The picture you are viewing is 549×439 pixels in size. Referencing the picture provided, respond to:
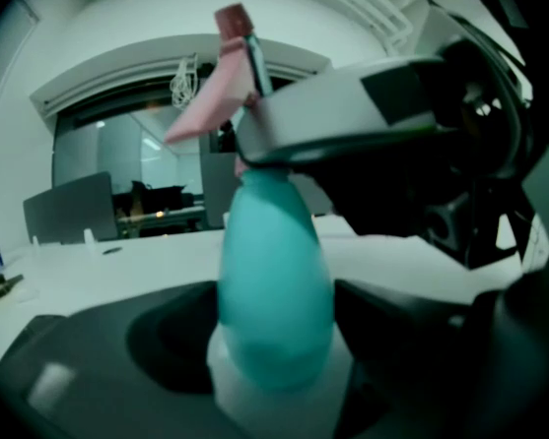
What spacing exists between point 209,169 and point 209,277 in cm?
33.8

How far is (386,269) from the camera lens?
184 millimetres

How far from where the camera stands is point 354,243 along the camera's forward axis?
0.953 feet

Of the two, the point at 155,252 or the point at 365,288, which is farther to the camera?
the point at 155,252

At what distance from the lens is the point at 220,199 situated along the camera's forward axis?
0.452 m

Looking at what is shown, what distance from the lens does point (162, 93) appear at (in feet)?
2.426

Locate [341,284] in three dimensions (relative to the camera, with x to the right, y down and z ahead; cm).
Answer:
(3.7, 3.7, 7.5)

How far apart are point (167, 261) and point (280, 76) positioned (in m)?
1.166

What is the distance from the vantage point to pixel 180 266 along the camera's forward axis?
246 mm

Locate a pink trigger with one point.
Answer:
[205, 108]

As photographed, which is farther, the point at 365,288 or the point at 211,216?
the point at 211,216

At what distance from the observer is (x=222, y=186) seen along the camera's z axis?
0.446 metres

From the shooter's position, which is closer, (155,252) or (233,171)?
(155,252)

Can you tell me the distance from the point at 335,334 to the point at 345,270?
11.1 cm

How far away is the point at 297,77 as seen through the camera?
76.3 centimetres

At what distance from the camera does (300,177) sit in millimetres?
509

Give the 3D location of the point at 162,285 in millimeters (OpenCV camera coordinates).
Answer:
(-168, 102, 184)

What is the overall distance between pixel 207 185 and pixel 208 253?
23.2 cm
